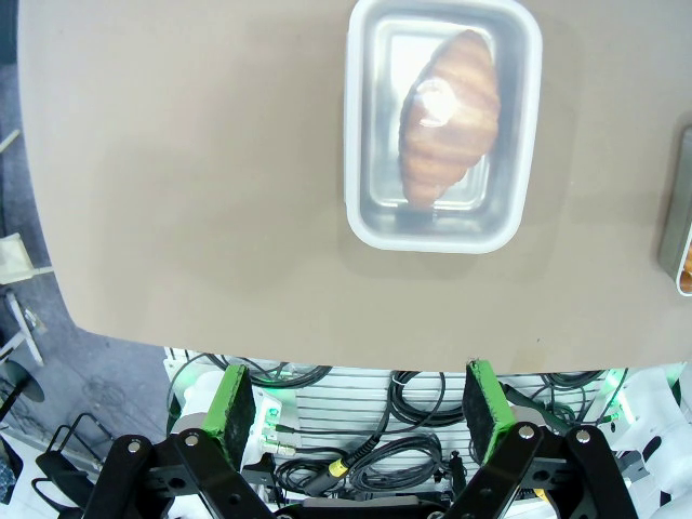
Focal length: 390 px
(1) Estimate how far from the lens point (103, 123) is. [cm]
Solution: Around 31.9 centimetres
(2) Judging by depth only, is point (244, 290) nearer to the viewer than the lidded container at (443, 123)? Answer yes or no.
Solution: No
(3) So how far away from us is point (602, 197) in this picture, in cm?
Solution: Around 32.0 centimetres
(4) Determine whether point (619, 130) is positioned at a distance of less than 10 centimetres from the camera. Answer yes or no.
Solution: No
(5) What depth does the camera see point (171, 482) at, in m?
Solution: Around 0.089 metres
